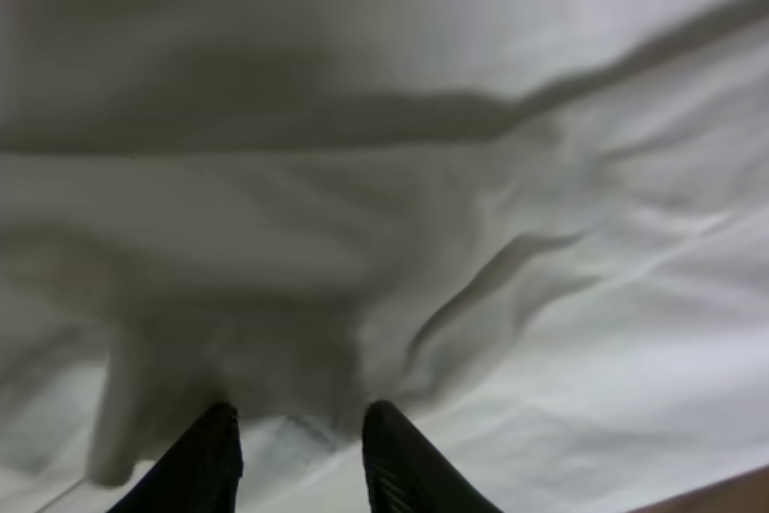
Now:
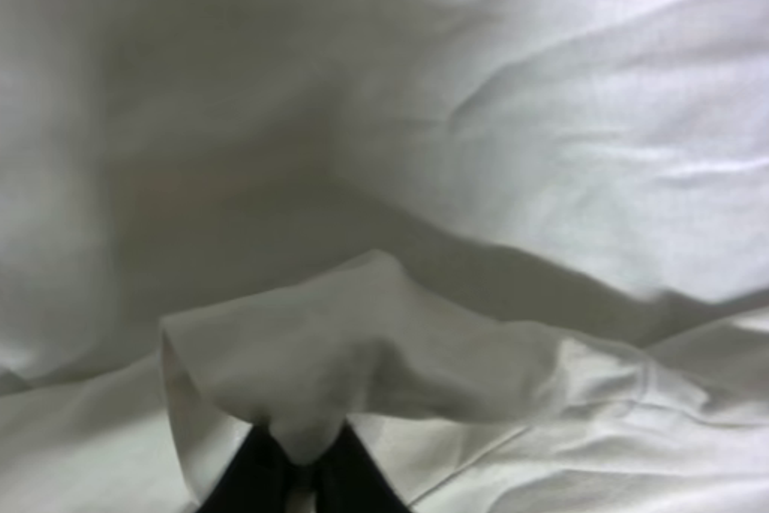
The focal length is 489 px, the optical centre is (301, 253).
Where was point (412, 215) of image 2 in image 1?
out of view
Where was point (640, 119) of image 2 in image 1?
out of view
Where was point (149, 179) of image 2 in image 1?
out of view
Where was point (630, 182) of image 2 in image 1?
out of view
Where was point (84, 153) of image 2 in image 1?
out of view
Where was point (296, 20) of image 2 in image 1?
out of view
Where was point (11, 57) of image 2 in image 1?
out of view
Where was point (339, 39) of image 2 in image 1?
out of view
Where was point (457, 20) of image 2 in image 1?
out of view
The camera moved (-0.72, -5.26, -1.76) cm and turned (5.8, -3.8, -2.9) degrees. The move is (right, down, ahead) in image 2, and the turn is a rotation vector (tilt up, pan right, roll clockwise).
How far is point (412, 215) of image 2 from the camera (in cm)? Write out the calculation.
Match in image 1: out of view, so can't triangulate
Estimated depth ≈ 11.1 cm
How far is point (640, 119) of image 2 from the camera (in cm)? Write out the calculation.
Match in image 1: out of view, so can't triangulate
Estimated depth ≈ 10.5 cm
